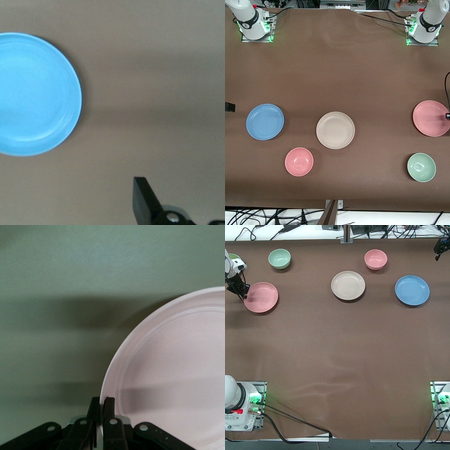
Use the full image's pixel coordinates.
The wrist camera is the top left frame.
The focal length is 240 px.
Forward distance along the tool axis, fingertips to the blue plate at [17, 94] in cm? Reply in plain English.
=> Roughly 23 centimeters.
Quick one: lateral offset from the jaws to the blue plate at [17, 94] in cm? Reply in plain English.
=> Maybe 9 centimeters left.
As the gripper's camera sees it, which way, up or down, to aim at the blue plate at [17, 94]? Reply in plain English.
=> Should be up.
